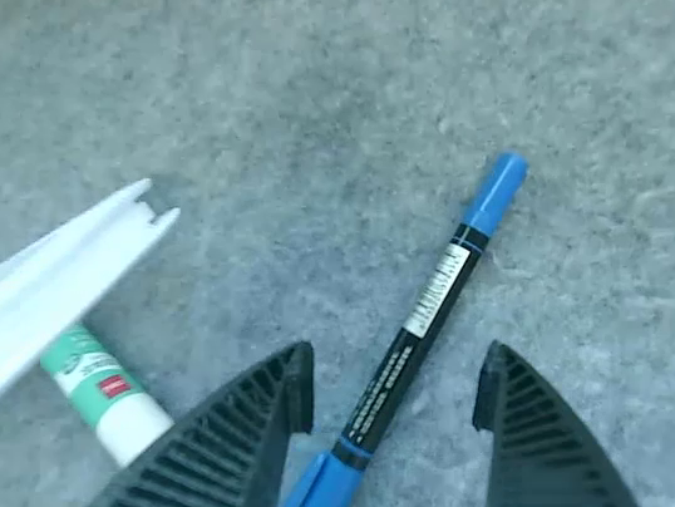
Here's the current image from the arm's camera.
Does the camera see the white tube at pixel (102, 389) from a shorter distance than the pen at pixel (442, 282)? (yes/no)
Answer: no
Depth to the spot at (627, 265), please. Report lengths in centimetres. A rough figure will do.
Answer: Close to 15 centimetres.
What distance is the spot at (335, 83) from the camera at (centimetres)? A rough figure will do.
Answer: The spot at (335, 83) sits about 23 centimetres away.
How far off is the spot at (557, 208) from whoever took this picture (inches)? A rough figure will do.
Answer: Somewhere near 7 inches.
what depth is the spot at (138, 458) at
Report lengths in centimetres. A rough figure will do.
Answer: I'd say 9 centimetres.
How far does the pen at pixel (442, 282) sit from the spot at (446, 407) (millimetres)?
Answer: roughly 36 millimetres
